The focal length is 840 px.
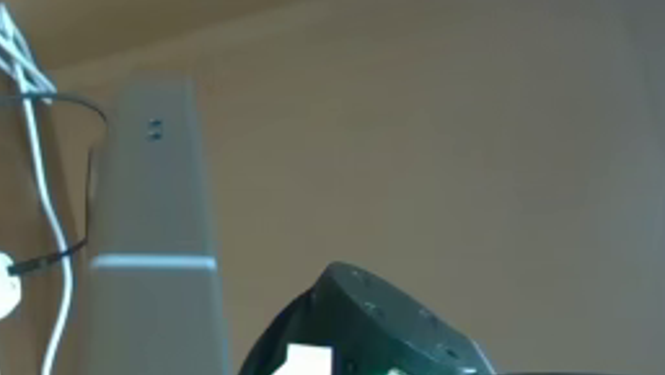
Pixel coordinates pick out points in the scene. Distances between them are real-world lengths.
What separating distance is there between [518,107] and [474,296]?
206mm

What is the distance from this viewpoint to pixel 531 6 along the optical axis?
984mm

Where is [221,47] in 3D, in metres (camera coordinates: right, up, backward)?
(-0.130, 0.159, -0.983)

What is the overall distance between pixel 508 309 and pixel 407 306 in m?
0.70

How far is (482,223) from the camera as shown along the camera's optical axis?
0.96 m

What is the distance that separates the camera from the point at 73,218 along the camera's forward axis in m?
0.93

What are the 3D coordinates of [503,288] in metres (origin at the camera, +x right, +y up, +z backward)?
(0.177, -0.111, -0.955)

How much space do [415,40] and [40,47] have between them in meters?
0.41

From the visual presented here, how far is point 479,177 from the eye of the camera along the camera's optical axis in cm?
96.7

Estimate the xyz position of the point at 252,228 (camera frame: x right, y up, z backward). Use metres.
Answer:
(-0.092, -0.047, -0.955)

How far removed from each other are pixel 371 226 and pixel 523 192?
0.531ft

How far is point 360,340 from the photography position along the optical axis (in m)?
0.25

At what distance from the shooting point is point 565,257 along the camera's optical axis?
95.9 cm

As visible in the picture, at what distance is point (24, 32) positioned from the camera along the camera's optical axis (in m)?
0.85

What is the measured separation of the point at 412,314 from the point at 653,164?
754 millimetres

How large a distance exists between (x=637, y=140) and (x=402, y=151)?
0.24m

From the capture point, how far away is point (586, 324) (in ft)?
3.13

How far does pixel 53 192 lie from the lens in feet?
2.90
